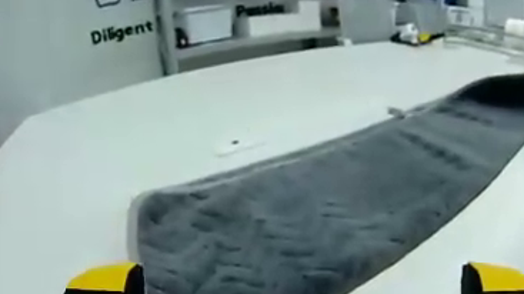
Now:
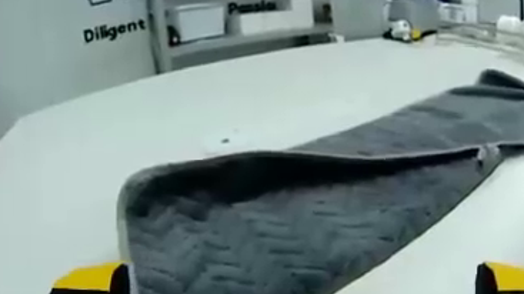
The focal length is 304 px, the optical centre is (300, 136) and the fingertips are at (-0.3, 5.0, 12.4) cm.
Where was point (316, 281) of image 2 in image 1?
[327, 283]
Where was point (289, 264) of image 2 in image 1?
[299, 266]
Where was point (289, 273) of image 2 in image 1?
[299, 274]
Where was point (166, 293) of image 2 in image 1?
out of view
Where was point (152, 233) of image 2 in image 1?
[162, 234]
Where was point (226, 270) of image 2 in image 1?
[236, 271]
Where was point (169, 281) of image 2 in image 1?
[179, 283]
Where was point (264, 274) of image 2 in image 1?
[275, 276]
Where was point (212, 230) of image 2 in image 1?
[222, 231]
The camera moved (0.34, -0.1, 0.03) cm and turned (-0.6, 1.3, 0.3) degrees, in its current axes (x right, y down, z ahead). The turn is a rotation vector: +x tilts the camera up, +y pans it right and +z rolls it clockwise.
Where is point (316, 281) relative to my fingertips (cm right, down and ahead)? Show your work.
Match in image 1: (327, 283)
Lens distortion: too large to triangulate
Depth ~ 17.4 cm
Right of the camera ~ 1.0 cm
Down from the camera ~ 9.1 cm
From the fingertips = (right, down, depth) - fingertips = (1.0, 9.1, 17.4) - (-0.3, 5.0, 12.4) = (1.3, 4.1, 5.0) cm
Is that point where the fingertips would close? no
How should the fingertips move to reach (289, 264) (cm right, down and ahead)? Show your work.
Match in image 1: (299, 266)
Lens distortion: small
With the camera's turn undone = (299, 266) rotated by (0.6, -1.3, -0.3) degrees = (293, 262)
Disparity in x = 293 - 289 = 4 px, too small to triangulate
Depth ~ 18.6 cm
Right of the camera ~ -0.7 cm
Down from the camera ~ 8.4 cm
From the fingertips = (right, down, depth) - fingertips = (-0.7, 8.4, 18.6) - (-0.3, 5.0, 12.4) = (-0.4, 3.4, 6.2) cm
Is that point where the fingertips would close? no
